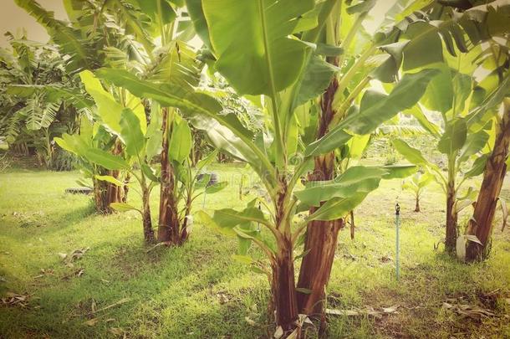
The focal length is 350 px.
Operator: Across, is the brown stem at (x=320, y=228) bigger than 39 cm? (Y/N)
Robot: N.
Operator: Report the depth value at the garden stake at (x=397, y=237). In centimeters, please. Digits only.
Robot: 335
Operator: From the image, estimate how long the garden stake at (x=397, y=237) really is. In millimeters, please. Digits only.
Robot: 741
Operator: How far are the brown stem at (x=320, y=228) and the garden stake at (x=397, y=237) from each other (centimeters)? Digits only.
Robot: 102
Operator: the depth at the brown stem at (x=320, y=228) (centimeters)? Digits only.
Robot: 279
